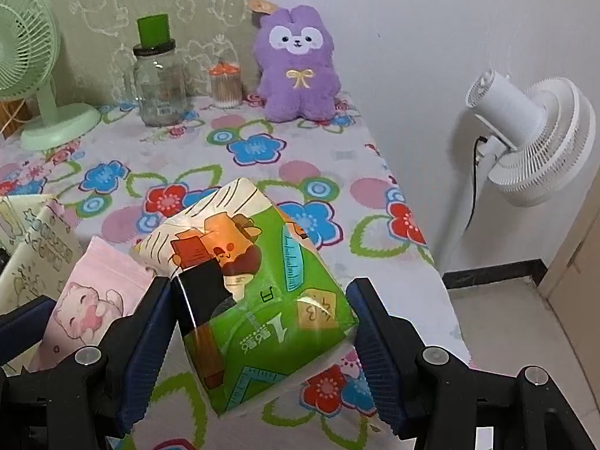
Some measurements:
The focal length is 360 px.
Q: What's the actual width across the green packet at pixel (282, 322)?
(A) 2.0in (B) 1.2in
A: A
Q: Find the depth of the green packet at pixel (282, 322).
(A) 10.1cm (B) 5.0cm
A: A
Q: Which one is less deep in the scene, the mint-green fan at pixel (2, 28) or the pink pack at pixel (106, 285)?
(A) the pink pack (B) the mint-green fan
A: A
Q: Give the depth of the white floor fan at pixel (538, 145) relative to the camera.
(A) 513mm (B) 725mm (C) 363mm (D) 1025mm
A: A
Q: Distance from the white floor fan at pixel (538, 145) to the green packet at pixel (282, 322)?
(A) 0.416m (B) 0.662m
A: B
